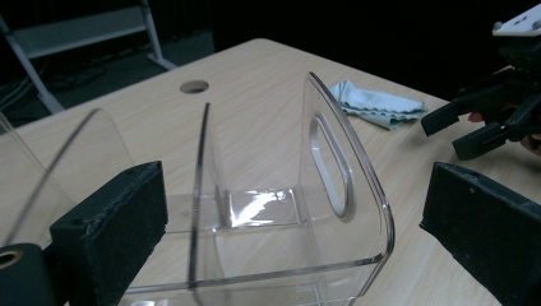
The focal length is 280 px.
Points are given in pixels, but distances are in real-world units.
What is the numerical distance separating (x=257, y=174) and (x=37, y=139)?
308 mm

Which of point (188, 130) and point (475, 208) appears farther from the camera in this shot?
point (188, 130)

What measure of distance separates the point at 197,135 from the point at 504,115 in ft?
1.202

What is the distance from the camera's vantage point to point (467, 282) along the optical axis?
23.1 cm

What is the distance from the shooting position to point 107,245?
0.198 ft

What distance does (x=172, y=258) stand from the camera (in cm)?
24.8

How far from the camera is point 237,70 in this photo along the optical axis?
0.522m

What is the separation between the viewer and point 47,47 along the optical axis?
1.568 metres

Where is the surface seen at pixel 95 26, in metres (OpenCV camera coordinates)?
(-1.072, -0.777, 1.677)

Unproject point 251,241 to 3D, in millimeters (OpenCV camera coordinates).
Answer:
(-18, 83, 260)

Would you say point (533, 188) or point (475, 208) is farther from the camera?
point (533, 188)

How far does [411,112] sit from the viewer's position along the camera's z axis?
38.5cm

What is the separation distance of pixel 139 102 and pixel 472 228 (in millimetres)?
463

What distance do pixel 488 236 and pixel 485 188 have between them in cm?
1.2

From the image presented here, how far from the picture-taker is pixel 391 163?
1.106 feet

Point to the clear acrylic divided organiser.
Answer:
[268, 207]

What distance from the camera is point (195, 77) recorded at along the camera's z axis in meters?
0.503

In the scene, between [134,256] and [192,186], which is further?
[192,186]
